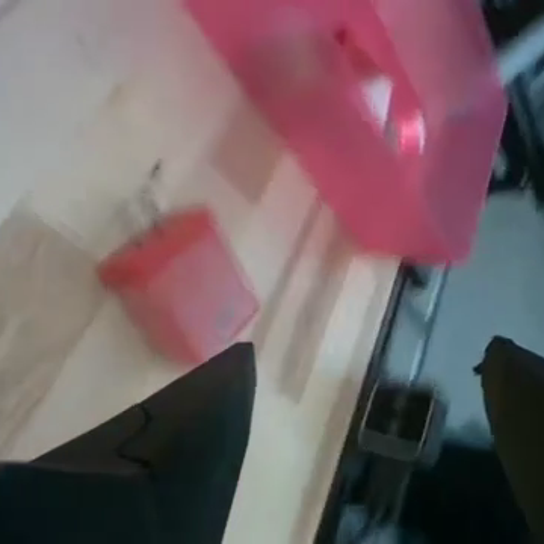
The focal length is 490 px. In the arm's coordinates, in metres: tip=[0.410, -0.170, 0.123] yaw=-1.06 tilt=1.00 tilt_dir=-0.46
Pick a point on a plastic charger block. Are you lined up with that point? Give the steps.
Plastic charger block: at (171, 274)
Going straight down, the gripper lands at: (84, 355)
Offset right in the picture ~ 0.021 m
Offset up in the picture ~ 0.033 m
Picture right, in the arm's axes = (cos(yaw), sin(yaw)) = (cos(-1.06), sin(-1.06)) = (0.489, -0.872)
Picture up, in the arm's axes = (-sin(yaw), cos(yaw)) = (0.872, 0.489)
Move = offset right * picture right + offset up * picture up = 0.021 * (0.489, -0.872) + 0.033 * (0.872, 0.489) = (0.039, -0.002) m
Target = tip + move = (0.410, -0.170) + (0.039, -0.002) = (0.449, -0.172) m
Distance to move = sqrt(0.039**2 + (-0.002)**2) = 0.039 m
Lined up (within 0.02 m)? 0.039 >= 0.02, so no
